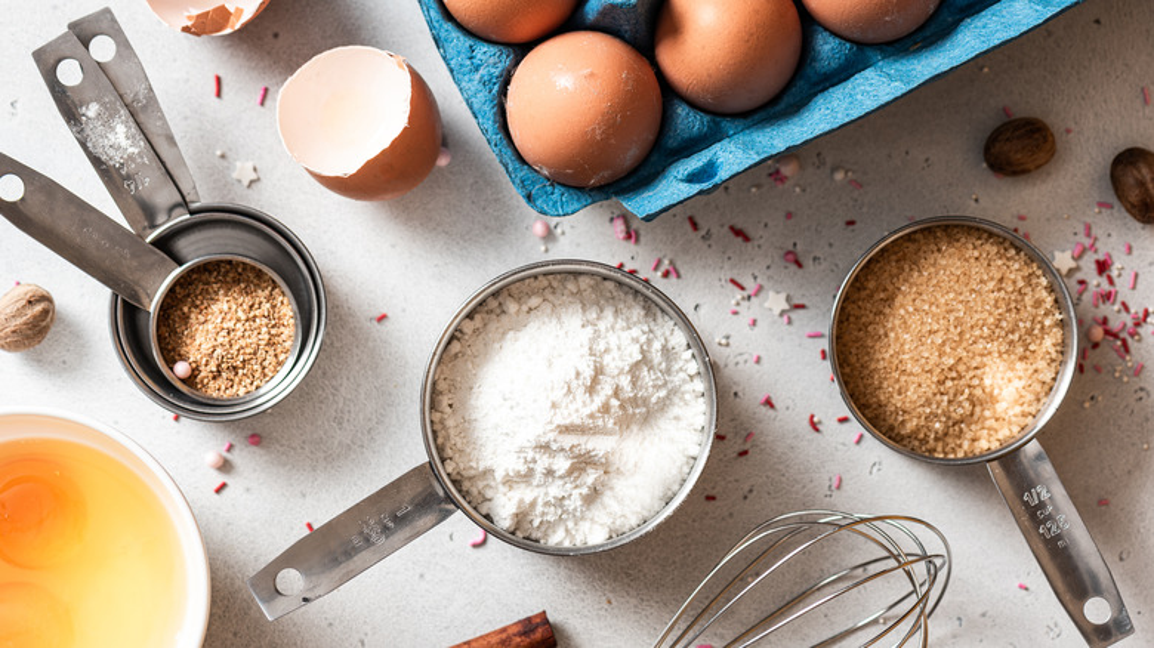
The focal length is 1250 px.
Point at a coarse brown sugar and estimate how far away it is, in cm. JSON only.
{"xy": [950, 341], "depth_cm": 36.7}
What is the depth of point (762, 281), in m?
0.385
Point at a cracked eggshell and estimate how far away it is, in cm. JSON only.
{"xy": [360, 123], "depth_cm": 36.7}
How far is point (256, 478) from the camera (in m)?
0.382
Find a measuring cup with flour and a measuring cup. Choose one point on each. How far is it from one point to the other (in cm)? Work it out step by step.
Measuring cup with flour: at (533, 429), depth ≈ 34.7 cm
Measuring cup: at (435, 483), depth ≈ 35.1 cm
Difference in the image plane ≈ 3.1 cm
Depth difference = 35.1 - 34.7 = 0.4 cm
Straight-line distance = sqrt(difference in the image plane^2 + depth difference^2) = sqrt(3.1^2 + 0.4^2) = 3.1 cm
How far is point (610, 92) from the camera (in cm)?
32.5
